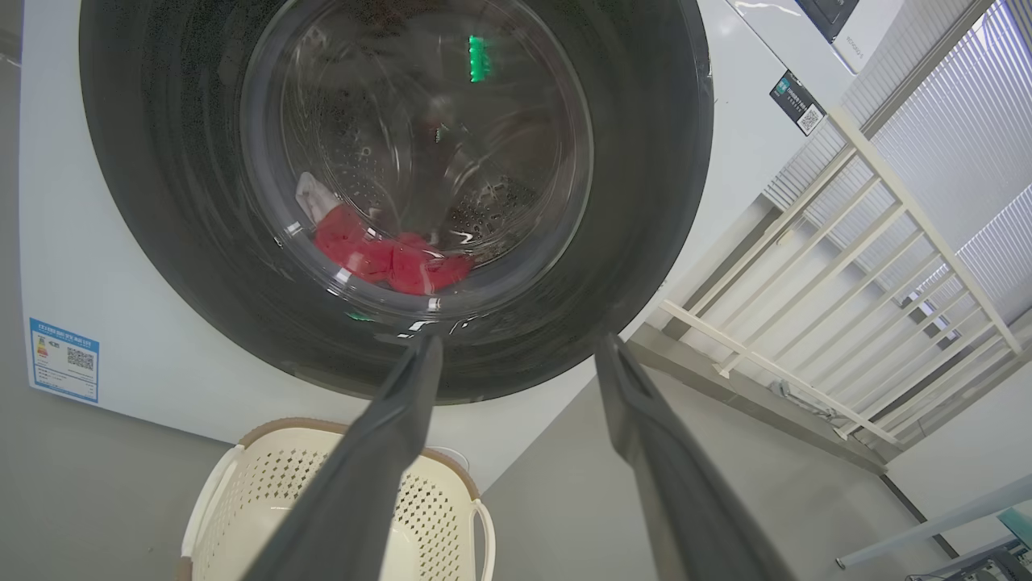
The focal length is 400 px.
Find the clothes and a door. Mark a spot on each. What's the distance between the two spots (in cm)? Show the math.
Clothes: pixel (378, 258), depth ≈ 41.3 cm
Door: pixel (645, 202), depth ≈ 33.0 cm
Difference across the image ≈ 25.6 cm
Depth difference = 41.3 - 33.0 = 8.3 cm
Total distance = sqrt(difference across the image^2 + depth difference^2) = sqrt(25.6^2 + 8.3^2) = 26.9 cm
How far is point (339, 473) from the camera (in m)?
0.07
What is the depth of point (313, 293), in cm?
36.7
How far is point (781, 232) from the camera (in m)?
1.41
